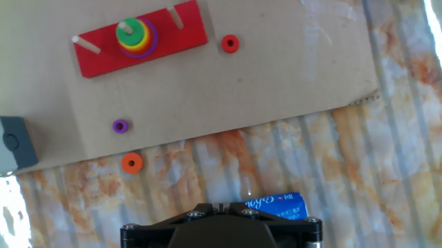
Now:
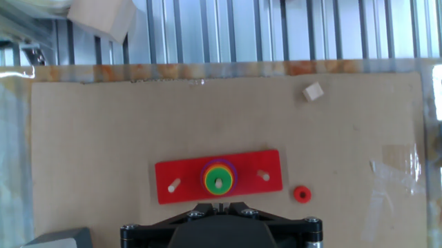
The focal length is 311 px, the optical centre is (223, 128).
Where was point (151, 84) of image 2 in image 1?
out of view
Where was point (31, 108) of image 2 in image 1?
out of view
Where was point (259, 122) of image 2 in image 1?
out of view
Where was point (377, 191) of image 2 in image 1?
[310, 26]
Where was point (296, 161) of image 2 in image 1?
[219, 11]
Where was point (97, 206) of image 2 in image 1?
[25, 93]
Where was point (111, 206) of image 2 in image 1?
[39, 91]
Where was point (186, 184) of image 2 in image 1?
[106, 52]
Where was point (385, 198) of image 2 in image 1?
[320, 33]
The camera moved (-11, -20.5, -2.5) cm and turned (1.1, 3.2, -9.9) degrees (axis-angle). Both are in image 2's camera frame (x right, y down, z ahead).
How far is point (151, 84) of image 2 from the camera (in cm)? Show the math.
Match in image 1: out of view, so can't triangulate
Estimated depth ≈ 46.0 cm
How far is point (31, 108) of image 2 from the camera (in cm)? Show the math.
Match in image 1: out of view, so can't triangulate
Estimated depth ≈ 45.7 cm
